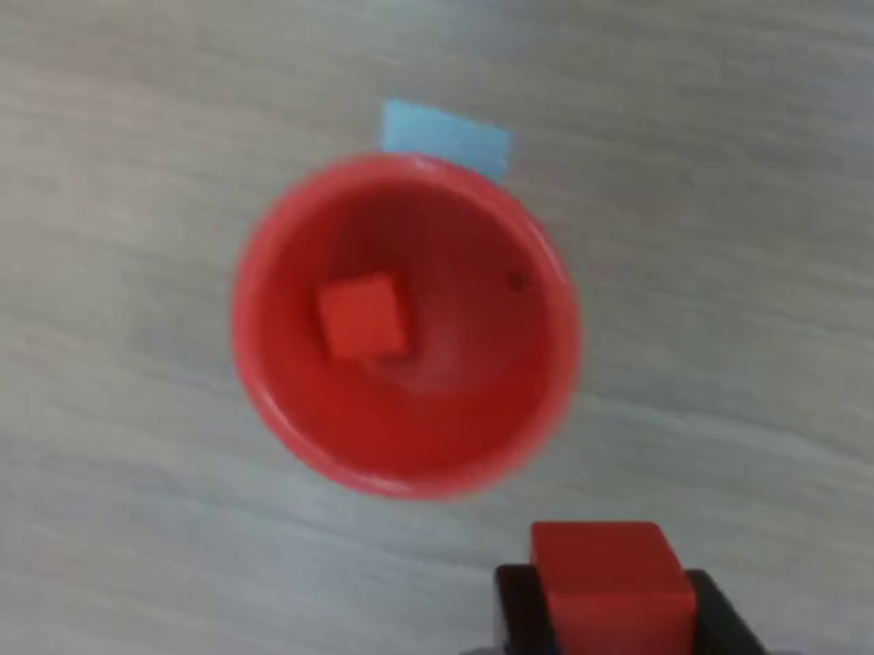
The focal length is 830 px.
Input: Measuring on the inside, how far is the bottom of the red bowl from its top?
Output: Approximately 2.7 in
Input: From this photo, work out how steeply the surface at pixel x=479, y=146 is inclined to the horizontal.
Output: Approximately 0 degrees
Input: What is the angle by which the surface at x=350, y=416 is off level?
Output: Approximately 85 degrees
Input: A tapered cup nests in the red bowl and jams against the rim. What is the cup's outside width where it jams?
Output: Approximately 3.4 in
